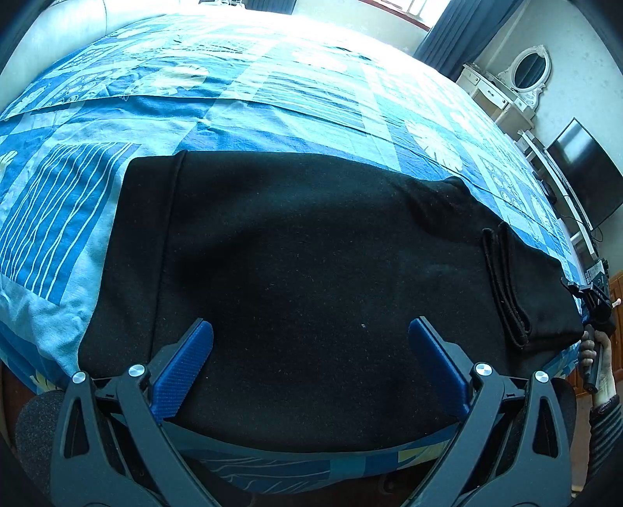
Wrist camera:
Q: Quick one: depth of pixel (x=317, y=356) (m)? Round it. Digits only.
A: 0.11
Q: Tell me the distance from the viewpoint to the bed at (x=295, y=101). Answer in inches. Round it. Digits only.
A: 10
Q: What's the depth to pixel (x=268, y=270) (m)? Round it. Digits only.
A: 0.12
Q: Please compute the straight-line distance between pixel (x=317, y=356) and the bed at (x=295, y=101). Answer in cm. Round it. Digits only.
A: 27
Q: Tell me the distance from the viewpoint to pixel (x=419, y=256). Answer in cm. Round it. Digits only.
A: 16
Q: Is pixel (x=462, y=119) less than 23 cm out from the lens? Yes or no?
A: no
